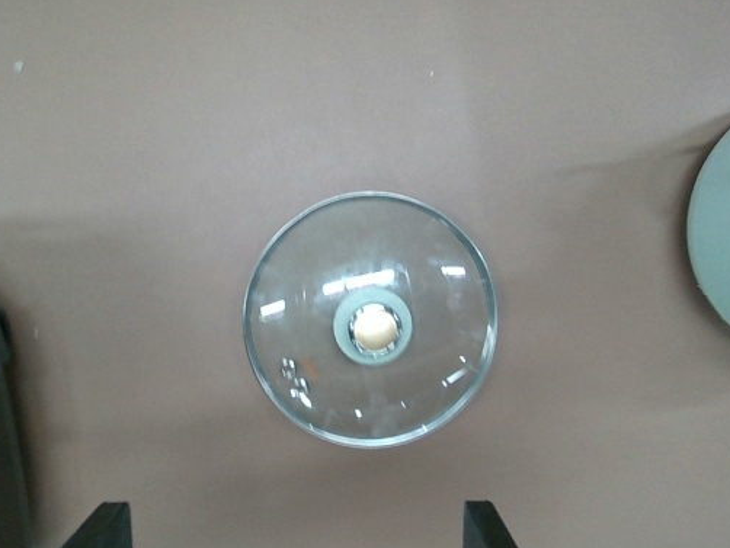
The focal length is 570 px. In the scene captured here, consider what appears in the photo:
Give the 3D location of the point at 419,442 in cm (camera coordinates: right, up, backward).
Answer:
(5.2, -16.3, -53.9)

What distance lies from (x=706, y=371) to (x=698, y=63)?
11.56 inches

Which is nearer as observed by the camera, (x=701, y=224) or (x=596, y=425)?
(x=701, y=224)

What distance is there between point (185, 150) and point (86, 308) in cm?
17.6

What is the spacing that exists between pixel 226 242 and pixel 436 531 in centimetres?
34.5

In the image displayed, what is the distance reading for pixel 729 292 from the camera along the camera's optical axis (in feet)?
1.647

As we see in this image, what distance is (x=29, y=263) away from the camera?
1.679 feet

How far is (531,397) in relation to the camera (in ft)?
1.791

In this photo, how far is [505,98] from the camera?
543mm

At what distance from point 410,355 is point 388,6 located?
1.070ft

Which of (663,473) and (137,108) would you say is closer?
(137,108)

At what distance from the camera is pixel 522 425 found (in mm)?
545

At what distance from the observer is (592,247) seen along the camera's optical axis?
549 millimetres

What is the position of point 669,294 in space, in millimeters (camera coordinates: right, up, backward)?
(292, -20, -554)

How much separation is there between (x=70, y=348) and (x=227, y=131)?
0.829 feet

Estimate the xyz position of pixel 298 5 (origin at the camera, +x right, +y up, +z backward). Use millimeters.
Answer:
(-62, 248, -528)

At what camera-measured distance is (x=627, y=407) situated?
55.2cm

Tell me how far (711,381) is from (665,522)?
14.6 cm

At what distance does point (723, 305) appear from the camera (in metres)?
0.518

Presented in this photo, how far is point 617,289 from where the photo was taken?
0.551 metres

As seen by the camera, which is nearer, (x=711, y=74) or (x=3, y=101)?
(x=3, y=101)
